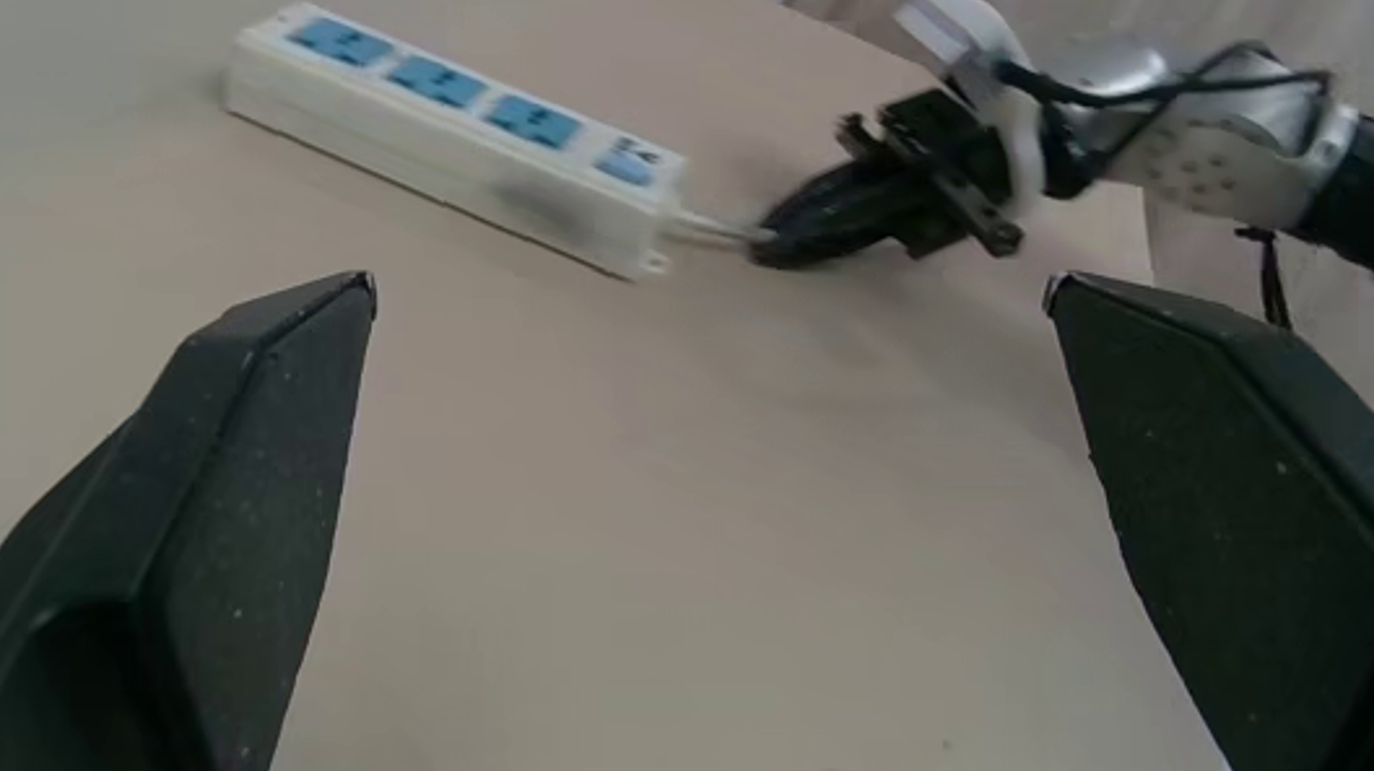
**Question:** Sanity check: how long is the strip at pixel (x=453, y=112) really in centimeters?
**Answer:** Best guess, 17.9 centimeters.

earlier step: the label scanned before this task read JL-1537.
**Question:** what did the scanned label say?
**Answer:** it read JL-1537

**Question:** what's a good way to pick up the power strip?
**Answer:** grip the body across its sides, not the cord

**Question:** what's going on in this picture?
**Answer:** a white power strip with blue sockets lies on a pale tabletop while another robot arm's black gripper is by its cord end, seen between two dark gripper fingers.

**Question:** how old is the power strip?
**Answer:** can't tell its age from a photo.

